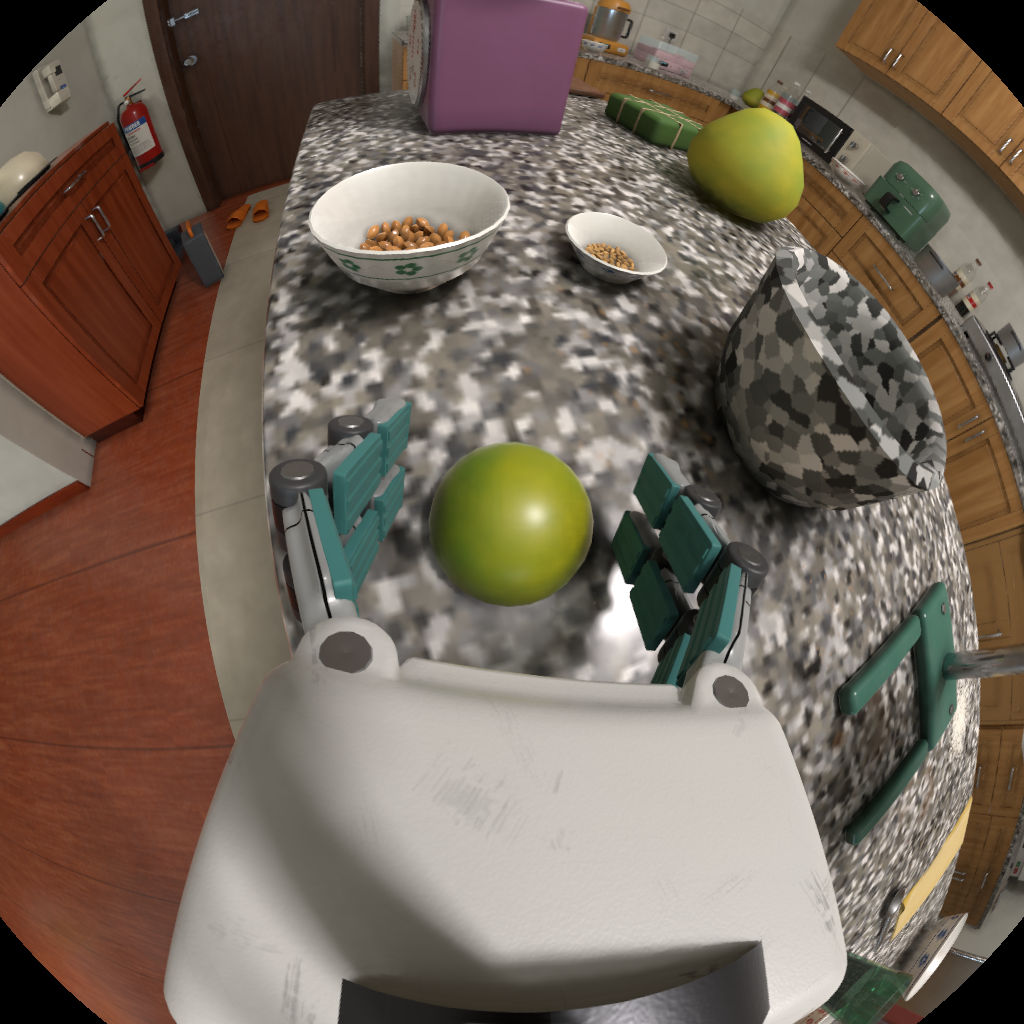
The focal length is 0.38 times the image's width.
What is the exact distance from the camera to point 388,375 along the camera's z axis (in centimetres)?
19.2

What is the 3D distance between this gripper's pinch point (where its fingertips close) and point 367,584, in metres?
0.078

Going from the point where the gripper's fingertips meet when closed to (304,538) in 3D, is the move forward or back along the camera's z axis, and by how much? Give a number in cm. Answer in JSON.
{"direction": "back", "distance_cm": 7.8}

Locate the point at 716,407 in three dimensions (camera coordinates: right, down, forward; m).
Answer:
(0.129, -0.066, 0.220)

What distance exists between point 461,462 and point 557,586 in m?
0.065

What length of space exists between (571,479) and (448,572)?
0.064 metres

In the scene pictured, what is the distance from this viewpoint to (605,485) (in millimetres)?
192

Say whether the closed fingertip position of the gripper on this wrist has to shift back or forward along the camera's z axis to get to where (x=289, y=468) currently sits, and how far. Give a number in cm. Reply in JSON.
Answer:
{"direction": "back", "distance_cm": 6.5}

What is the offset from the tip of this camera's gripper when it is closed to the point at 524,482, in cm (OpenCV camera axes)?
(0.1, -0.4, -0.2)

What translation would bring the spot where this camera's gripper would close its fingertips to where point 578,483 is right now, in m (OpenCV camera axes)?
(0.025, -0.005, 0.015)

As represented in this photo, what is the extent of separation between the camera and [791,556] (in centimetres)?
19.9

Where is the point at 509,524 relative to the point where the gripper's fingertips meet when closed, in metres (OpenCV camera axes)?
(-0.004, 0.012, -0.007)

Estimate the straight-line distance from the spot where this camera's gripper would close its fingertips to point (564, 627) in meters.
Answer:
0.065

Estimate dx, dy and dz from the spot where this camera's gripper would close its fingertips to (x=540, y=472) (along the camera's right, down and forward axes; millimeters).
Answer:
(8, -8, 3)

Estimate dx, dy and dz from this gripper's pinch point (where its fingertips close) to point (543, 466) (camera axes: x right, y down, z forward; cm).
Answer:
(0.9, -1.1, 0.6)

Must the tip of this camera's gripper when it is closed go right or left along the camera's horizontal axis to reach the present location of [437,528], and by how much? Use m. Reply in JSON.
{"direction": "left", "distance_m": 0.033}

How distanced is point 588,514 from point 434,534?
0.064 m

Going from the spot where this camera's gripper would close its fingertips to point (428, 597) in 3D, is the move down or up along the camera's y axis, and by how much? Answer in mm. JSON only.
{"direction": "down", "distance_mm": 44}

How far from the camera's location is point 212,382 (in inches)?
40.79

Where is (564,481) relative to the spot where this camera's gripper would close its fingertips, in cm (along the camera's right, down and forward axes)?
(1.7, -0.5, 0.6)
